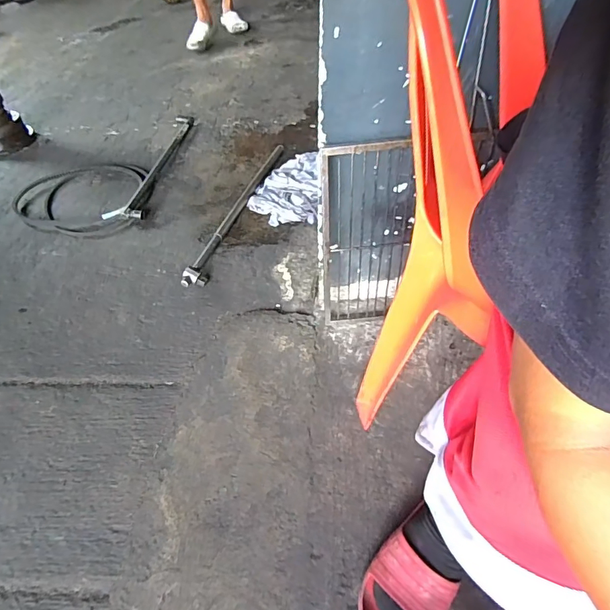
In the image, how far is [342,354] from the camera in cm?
89.5

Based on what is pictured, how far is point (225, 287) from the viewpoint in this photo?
3.573 feet

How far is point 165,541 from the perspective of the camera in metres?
0.73

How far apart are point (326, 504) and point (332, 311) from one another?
1.360ft

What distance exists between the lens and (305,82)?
1827 mm

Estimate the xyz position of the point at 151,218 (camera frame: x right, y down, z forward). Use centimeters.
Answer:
(-47.8, -26.7, 126.7)

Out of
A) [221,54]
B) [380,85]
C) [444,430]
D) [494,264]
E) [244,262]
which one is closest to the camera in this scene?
[494,264]

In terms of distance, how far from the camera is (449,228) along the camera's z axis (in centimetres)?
36.9

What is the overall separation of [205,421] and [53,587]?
381mm

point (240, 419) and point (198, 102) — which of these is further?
point (198, 102)

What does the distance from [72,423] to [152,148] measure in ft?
3.49

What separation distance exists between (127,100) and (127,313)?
4.162 feet

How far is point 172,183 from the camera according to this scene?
4.544ft

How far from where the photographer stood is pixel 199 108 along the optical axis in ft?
5.61

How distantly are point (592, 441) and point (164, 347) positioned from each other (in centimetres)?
91.7

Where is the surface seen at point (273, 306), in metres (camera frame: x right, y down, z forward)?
(-0.084, 0.002, 1.044)

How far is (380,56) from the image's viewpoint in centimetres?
60.7

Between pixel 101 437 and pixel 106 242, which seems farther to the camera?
pixel 106 242

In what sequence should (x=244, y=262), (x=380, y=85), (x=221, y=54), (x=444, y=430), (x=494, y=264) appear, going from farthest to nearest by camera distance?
(x=221, y=54) → (x=244, y=262) → (x=380, y=85) → (x=444, y=430) → (x=494, y=264)

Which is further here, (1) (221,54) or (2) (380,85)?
(1) (221,54)

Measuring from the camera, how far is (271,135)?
152.5 centimetres

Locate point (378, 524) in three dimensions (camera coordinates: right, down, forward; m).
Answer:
(0.113, 0.347, 0.680)

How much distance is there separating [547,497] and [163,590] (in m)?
0.69
